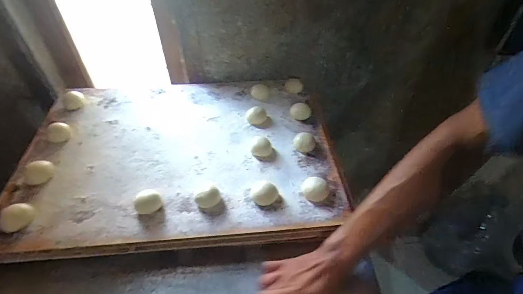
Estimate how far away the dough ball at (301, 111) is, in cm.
65.8
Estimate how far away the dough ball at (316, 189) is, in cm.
51.4
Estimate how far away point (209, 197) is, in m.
0.488
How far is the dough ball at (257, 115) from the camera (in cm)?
64.1
